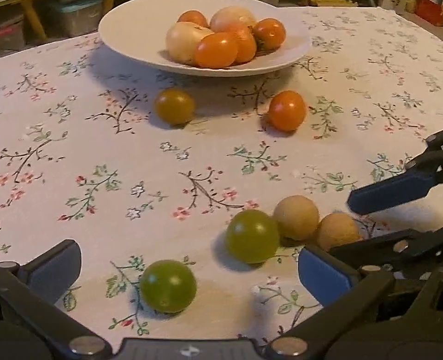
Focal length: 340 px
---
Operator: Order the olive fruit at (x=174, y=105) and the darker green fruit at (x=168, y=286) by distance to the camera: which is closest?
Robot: darker green fruit
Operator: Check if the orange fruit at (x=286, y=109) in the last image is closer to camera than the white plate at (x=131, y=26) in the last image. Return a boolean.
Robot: True
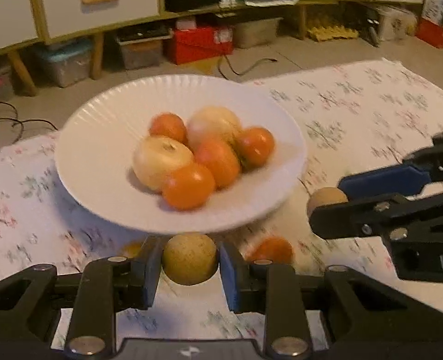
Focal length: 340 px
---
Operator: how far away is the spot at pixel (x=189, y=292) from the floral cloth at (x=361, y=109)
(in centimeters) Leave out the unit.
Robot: 30.6
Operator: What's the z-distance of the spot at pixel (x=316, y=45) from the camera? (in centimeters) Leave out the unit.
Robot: 134.5
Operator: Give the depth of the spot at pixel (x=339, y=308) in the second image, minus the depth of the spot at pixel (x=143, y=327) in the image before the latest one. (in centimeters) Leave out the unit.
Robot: -8.2
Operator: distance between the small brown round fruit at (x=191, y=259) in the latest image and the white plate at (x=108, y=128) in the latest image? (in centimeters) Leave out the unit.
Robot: 20.8
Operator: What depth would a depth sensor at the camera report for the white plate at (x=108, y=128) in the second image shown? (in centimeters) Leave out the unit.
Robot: 31.0
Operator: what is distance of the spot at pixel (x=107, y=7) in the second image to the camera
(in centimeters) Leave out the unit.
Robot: 90.4
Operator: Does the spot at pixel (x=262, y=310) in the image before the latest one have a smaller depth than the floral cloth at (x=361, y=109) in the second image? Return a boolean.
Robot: True
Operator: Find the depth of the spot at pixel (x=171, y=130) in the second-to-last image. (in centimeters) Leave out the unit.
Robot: 26.4
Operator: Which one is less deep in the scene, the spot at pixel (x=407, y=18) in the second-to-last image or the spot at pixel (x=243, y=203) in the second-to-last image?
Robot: spot at pixel (x=243, y=203) in the second-to-last image
